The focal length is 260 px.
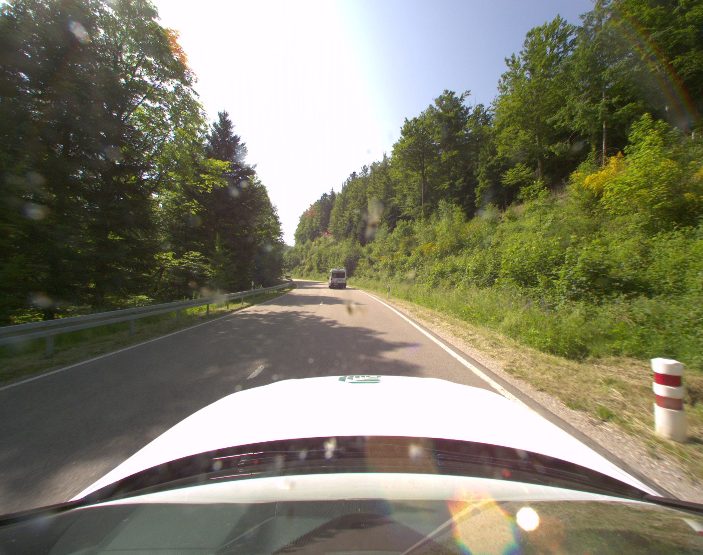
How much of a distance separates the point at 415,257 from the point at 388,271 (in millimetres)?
6048

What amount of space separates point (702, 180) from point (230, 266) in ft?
94.4

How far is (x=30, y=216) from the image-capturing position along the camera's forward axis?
9013 millimetres

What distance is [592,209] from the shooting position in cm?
1611

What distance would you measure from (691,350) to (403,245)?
3421 cm

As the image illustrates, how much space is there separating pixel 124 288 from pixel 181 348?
30.1 ft

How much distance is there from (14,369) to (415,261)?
1191 inches

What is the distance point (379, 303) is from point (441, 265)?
30.0ft

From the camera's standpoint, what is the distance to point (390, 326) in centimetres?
805

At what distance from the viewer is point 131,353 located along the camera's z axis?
18.7ft

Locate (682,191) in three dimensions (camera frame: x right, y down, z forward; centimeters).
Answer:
(1324, -338, 1068)

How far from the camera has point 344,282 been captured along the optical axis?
3147 centimetres

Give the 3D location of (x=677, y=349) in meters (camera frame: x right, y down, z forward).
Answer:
(5.66, 1.28, 4.64)

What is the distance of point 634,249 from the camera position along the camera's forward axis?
919cm

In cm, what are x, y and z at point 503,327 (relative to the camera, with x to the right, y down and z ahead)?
(420, 146, 750)

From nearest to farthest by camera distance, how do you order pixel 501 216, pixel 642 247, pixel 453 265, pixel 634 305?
pixel 634 305 < pixel 642 247 < pixel 453 265 < pixel 501 216

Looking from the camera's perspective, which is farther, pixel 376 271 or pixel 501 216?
pixel 376 271

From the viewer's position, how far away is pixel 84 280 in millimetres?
10590

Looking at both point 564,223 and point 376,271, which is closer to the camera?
point 564,223

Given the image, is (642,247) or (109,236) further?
(109,236)

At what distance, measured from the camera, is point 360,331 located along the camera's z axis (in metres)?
7.51

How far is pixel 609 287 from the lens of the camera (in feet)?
23.0

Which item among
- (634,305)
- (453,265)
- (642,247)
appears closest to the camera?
(634,305)
